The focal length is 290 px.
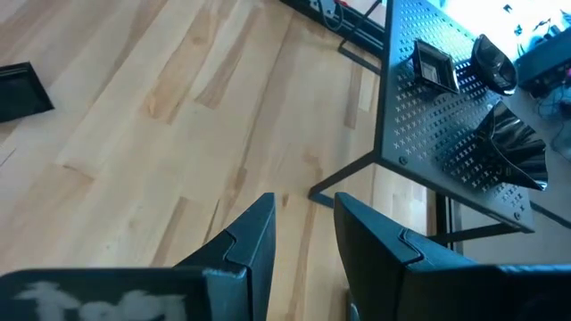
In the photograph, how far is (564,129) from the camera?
274.1 centimetres

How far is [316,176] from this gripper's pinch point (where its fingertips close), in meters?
0.32

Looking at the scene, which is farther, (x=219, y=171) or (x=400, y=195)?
(x=400, y=195)

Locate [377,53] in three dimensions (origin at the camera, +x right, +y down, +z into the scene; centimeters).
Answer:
(19.1, -21.3, 58.8)

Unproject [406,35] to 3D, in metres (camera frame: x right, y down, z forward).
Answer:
(0.163, -0.164, 0.383)

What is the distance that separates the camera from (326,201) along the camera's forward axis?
0.41 meters

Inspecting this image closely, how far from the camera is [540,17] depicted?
10.087 ft

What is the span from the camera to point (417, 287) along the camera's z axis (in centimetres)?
5.4

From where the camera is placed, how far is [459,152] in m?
0.33

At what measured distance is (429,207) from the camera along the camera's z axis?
496mm

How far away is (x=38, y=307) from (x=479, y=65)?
51.2cm

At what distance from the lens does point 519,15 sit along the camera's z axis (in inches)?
128.77

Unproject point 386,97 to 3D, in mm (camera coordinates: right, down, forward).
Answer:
(112, -66, 316)

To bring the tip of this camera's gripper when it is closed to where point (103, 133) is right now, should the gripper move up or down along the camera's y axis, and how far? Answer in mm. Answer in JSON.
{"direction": "up", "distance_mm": 47}

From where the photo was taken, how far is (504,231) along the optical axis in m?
0.36

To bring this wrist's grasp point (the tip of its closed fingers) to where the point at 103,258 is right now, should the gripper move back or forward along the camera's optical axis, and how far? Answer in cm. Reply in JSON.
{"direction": "forward", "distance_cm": 17.5}

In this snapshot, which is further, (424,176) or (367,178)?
(367,178)

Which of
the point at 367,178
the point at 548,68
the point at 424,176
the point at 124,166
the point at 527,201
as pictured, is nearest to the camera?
the point at 424,176

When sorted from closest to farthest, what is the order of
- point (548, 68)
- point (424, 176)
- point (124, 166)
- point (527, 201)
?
point (424, 176) → point (124, 166) → point (527, 201) → point (548, 68)

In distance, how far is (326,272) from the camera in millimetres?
376

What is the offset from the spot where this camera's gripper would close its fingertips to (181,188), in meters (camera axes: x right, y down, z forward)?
(-0.131, 0.017, 0.231)

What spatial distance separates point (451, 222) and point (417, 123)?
0.808 ft

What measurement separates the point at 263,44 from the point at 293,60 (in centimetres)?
5.6

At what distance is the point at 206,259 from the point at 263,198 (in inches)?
1.65

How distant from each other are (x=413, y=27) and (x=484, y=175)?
21.8 centimetres

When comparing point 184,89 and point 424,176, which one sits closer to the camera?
point 424,176
